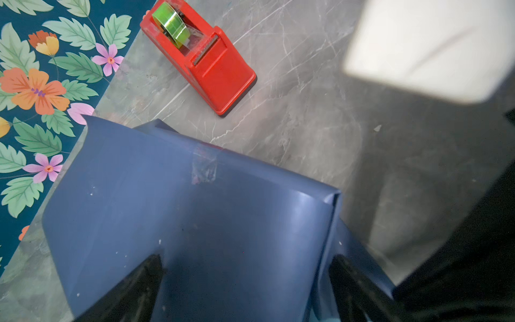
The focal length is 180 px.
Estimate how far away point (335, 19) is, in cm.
19.2
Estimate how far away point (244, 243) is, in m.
0.081
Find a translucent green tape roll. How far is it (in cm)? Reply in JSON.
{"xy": [165, 16], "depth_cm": 19.4}
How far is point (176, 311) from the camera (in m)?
0.087
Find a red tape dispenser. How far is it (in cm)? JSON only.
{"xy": [197, 47], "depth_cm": 16.5}
